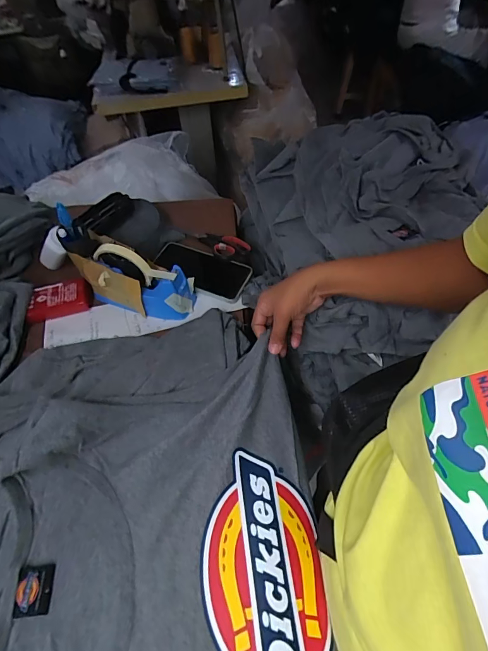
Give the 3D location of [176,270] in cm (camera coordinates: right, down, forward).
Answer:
(-9.8, -8.0, 53.4)

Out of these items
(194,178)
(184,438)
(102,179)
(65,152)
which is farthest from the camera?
(65,152)

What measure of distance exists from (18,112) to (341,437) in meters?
1.955

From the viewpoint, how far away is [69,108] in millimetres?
1692

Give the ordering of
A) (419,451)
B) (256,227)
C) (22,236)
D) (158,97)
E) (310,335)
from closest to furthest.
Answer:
1. (419,451)
2. (310,335)
3. (22,236)
4. (256,227)
5. (158,97)

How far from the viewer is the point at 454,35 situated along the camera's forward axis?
1.645 metres

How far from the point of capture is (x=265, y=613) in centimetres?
34.3

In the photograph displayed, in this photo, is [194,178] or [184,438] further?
[194,178]

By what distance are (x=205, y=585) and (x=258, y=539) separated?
6.7 cm

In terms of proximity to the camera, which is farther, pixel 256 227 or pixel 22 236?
pixel 256 227

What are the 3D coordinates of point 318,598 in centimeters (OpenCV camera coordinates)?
(7.4, 26.8, 35.8)

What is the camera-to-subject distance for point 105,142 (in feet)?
5.662

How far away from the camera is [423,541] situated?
21.8 centimetres

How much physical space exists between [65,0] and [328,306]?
177.4 cm

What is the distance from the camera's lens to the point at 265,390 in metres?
0.466

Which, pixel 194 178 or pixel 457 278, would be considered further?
pixel 194 178

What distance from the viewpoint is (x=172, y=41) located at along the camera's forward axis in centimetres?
131.0

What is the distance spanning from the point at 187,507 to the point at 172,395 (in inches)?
5.33

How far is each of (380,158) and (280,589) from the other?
0.659 metres

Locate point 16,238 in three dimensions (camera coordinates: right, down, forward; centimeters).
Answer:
(-37.9, -14.5, 60.9)

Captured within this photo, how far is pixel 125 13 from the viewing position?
128.9cm

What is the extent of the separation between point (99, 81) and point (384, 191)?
1.141 metres

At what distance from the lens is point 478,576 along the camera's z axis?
0.152m
